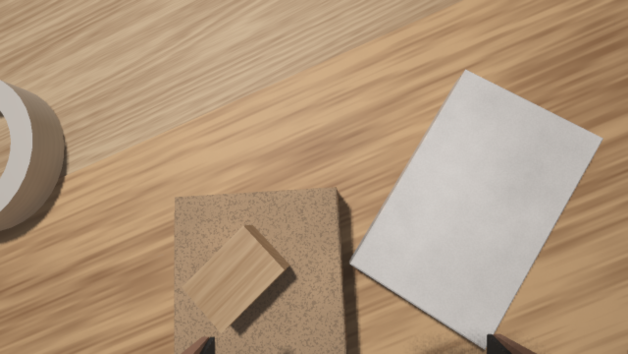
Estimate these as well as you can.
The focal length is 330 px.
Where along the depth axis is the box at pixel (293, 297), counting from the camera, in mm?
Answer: 177
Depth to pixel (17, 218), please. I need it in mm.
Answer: 225
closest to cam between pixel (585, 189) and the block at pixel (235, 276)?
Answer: block at pixel (235, 276)
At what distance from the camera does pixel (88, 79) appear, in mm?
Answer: 242
